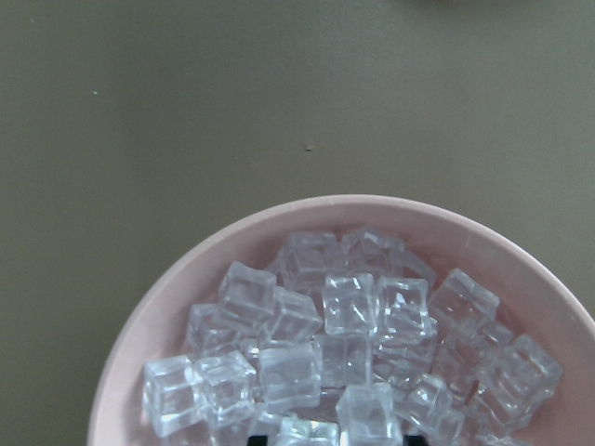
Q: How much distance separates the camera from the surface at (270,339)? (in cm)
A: approximately 19.3 cm
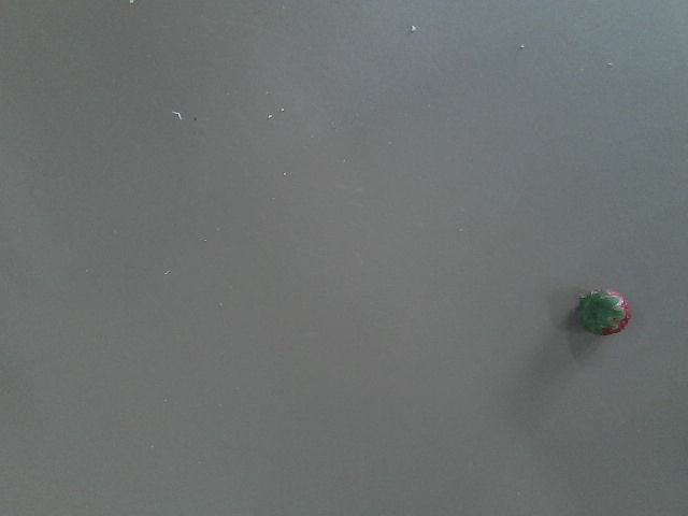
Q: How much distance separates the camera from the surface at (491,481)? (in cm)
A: approximately 32.8 cm
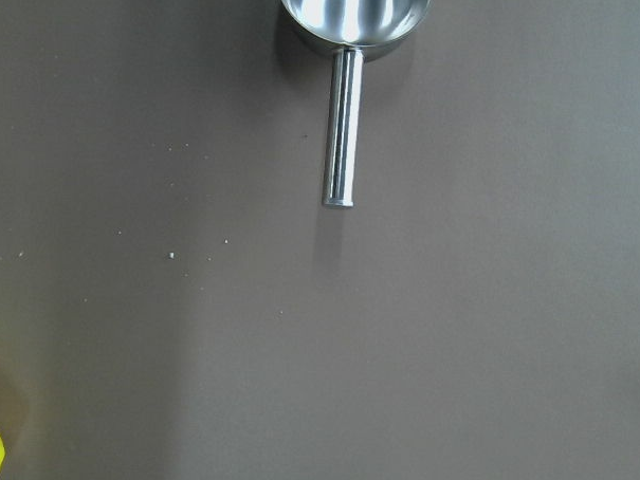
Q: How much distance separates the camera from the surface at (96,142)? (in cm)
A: approximately 32.4 cm
